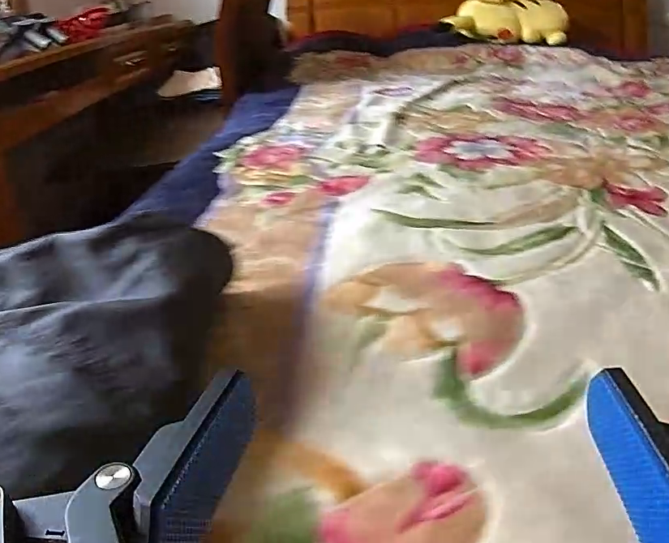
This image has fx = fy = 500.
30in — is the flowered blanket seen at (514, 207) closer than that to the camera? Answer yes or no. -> Yes
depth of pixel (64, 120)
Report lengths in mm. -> 1130mm
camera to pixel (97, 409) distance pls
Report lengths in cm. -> 22.6cm
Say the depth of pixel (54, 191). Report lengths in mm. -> 1176mm
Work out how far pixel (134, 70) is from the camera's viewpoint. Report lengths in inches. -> 57.1in
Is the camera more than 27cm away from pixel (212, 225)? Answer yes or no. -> Yes
